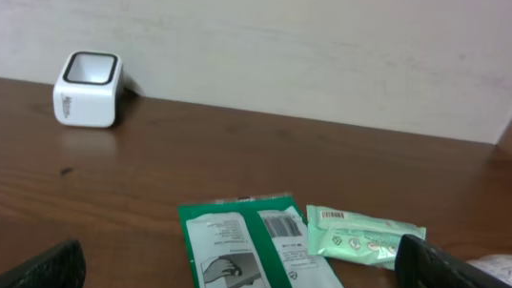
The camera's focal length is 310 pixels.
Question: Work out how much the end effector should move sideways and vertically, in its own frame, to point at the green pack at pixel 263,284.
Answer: Right by 2.4 cm / down by 14.3 cm.

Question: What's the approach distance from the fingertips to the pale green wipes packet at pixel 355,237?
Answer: 17.8 cm.

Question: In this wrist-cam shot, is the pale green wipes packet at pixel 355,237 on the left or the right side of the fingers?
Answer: Right.

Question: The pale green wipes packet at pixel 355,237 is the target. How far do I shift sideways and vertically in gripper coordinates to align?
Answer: Right by 12.2 cm / down by 13.9 cm.

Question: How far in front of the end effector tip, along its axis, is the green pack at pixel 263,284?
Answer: 12.1 cm.

